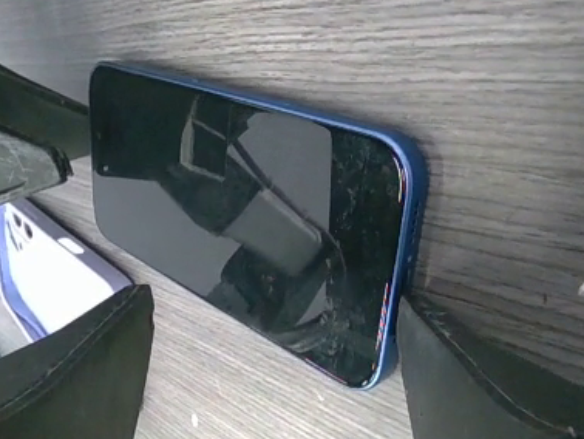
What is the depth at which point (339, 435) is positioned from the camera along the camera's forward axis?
0.594 ft

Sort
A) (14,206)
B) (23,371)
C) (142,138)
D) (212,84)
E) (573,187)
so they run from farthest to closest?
(14,206) → (142,138) → (212,84) → (573,187) → (23,371)

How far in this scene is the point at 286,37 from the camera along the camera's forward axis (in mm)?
165

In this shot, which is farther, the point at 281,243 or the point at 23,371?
the point at 281,243

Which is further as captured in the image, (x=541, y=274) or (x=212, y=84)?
(x=212, y=84)

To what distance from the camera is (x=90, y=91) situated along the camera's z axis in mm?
232

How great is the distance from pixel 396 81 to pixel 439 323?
0.191 feet

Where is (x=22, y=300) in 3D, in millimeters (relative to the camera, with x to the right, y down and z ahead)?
(-160, 48, 354)

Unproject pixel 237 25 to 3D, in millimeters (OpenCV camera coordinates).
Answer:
(-16, -57, 179)

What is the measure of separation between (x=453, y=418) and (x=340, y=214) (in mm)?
64

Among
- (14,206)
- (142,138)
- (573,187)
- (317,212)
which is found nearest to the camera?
(573,187)

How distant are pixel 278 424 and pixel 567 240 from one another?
120mm

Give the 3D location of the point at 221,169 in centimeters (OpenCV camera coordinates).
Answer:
(-2.1, -1.5, 18.5)

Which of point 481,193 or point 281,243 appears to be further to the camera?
point 281,243

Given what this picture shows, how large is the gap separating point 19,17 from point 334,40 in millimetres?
205

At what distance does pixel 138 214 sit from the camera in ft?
0.744

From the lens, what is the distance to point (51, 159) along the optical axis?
0.204 metres

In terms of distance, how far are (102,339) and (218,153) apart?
0.089m

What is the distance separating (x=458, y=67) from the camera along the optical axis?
13.0cm

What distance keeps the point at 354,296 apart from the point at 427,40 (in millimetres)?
64

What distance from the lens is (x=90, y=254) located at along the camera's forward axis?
0.905ft

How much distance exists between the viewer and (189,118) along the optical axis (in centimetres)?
19.2

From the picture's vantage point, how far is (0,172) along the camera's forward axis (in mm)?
205
